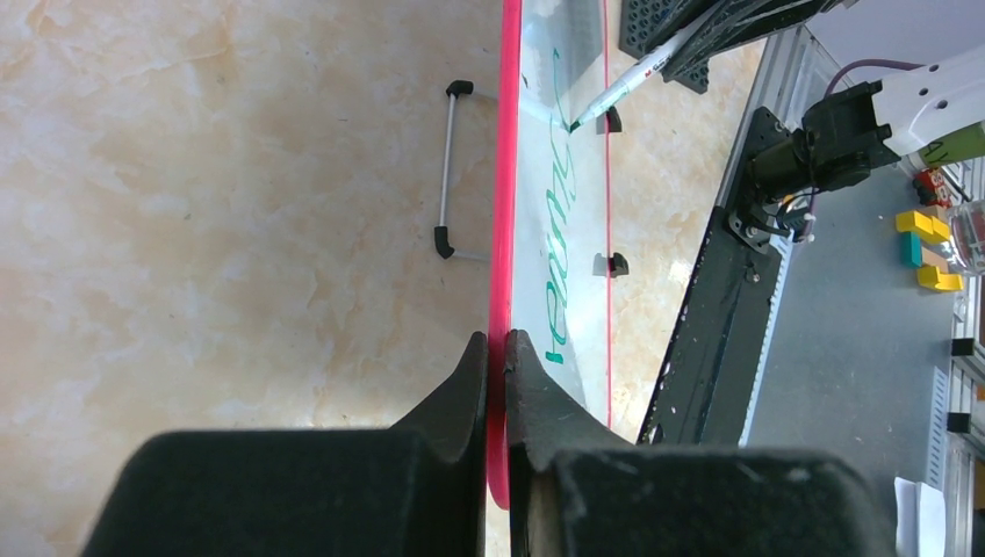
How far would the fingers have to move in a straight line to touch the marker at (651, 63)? approx. 183 millimeters
